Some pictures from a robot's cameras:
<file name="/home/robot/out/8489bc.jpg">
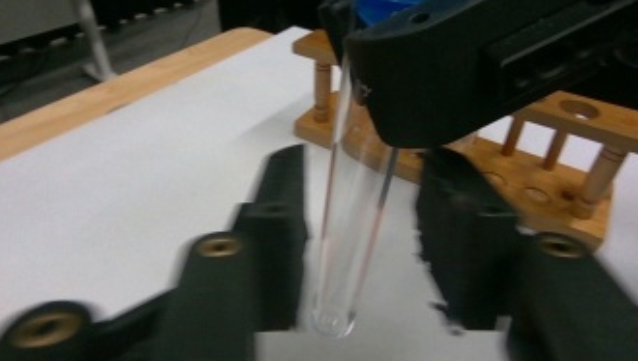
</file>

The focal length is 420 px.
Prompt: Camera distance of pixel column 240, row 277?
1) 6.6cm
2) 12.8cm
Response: 1) 6.6cm

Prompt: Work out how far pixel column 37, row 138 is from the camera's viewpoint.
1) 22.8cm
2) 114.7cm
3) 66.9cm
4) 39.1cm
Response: 4) 39.1cm

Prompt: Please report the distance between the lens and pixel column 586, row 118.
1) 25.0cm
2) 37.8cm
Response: 1) 25.0cm

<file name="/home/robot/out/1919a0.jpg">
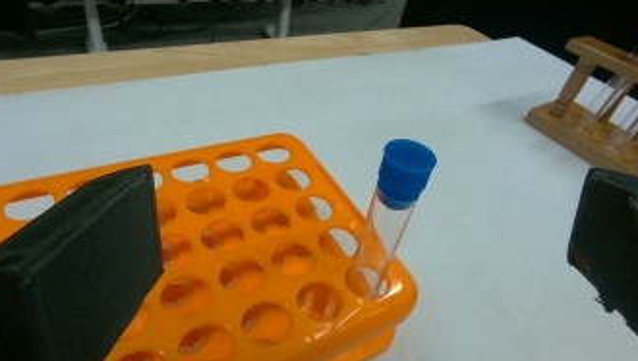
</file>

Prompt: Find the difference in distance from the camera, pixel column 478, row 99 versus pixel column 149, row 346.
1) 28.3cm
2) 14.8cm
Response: 1) 28.3cm

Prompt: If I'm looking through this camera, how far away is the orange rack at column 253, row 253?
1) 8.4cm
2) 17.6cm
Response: 2) 17.6cm

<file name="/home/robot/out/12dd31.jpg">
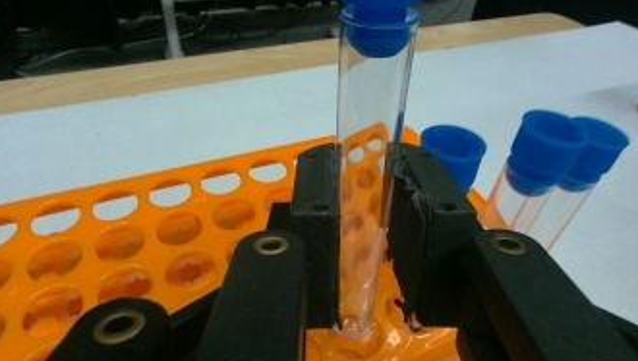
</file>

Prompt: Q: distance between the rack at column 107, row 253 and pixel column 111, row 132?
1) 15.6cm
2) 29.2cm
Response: 1) 15.6cm

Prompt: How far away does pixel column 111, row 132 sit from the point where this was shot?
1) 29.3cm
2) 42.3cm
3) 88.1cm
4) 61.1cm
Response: 1) 29.3cm

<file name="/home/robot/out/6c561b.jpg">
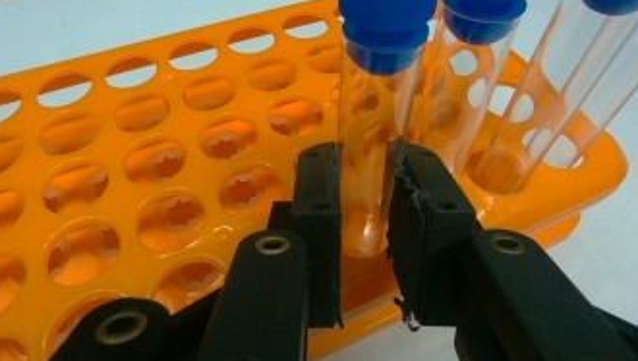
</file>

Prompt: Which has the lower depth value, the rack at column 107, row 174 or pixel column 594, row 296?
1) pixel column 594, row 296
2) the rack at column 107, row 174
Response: 2) the rack at column 107, row 174

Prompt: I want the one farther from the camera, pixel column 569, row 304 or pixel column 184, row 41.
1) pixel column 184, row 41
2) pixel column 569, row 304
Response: 1) pixel column 184, row 41

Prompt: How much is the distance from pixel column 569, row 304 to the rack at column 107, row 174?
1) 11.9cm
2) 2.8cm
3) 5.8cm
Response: 1) 11.9cm

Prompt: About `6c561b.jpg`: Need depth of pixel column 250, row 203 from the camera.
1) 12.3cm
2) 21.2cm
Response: 1) 12.3cm

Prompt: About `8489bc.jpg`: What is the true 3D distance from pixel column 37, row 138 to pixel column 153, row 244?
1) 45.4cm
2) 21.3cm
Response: 2) 21.3cm

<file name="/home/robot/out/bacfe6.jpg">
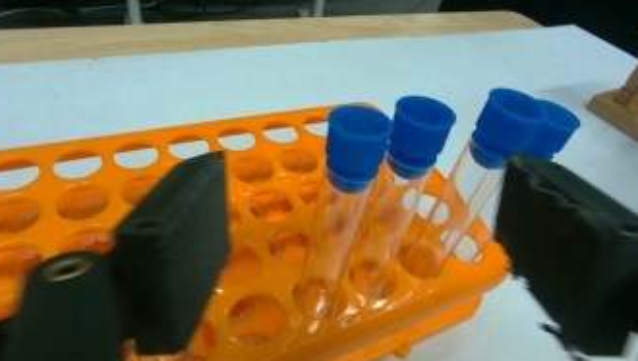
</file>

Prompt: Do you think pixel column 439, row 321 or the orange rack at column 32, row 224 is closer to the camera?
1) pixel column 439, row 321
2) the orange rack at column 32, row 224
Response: 2) the orange rack at column 32, row 224

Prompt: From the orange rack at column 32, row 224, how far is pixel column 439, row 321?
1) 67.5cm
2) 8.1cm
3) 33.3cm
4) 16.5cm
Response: 4) 16.5cm

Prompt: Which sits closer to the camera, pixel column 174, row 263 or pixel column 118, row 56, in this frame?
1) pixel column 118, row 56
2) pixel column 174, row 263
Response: 2) pixel column 174, row 263

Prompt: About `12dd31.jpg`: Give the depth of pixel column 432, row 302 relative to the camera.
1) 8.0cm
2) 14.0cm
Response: 1) 8.0cm

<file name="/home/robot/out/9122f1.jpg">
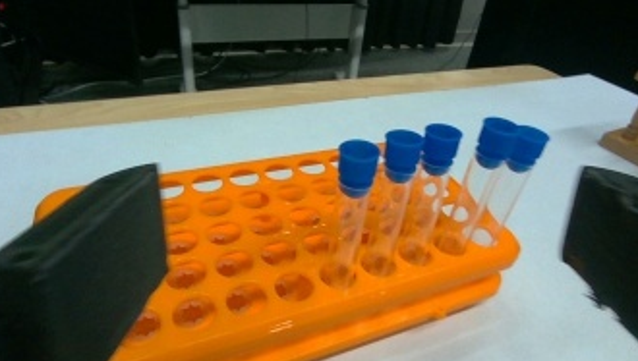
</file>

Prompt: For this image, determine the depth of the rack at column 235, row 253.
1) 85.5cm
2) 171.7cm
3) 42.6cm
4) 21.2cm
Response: 4) 21.2cm

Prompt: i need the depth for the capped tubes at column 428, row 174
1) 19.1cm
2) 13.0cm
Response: 1) 19.1cm

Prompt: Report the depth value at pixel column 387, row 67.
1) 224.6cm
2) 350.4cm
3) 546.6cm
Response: 1) 224.6cm

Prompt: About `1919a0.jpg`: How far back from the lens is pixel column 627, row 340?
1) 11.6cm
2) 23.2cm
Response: 2) 23.2cm

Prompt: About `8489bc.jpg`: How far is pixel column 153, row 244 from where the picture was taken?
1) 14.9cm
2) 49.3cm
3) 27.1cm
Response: 3) 27.1cm

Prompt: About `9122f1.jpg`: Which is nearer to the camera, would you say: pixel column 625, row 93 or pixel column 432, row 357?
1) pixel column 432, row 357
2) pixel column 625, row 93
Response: 1) pixel column 432, row 357

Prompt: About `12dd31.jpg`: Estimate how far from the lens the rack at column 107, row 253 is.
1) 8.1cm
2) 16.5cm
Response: 2) 16.5cm

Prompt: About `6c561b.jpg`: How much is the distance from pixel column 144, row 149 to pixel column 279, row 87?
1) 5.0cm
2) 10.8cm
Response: 1) 5.0cm

